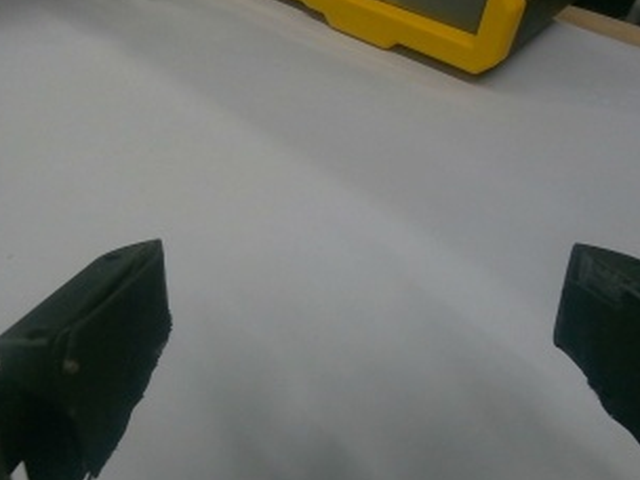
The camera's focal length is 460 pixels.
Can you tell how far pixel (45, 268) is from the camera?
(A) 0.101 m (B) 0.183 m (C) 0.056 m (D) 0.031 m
(B)
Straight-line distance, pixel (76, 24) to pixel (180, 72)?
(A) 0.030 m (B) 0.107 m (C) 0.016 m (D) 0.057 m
(B)
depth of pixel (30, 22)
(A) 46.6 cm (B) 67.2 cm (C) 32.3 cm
(C)
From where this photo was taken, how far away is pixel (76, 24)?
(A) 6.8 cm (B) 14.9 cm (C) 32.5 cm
(C)
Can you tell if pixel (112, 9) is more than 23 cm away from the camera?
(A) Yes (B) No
(A)
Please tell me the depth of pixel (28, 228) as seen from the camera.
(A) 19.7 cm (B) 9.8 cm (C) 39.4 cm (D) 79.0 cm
(A)
